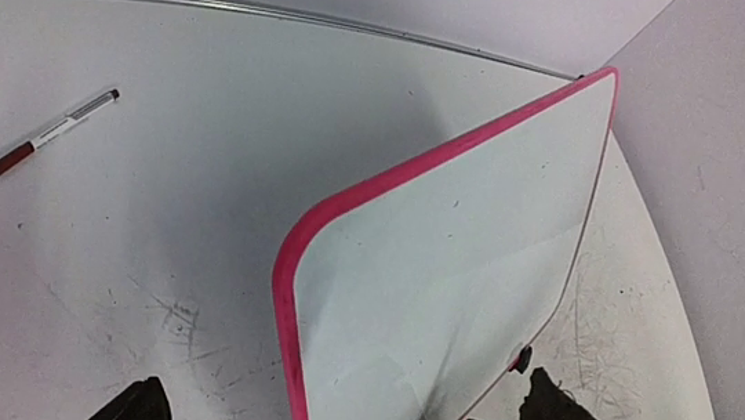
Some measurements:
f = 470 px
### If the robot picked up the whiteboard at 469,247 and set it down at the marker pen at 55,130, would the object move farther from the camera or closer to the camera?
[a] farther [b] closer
a

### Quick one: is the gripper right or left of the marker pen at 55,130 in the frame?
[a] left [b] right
b

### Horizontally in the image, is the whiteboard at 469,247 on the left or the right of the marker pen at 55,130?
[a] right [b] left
a

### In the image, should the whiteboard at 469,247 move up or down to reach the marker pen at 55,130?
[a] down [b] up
b

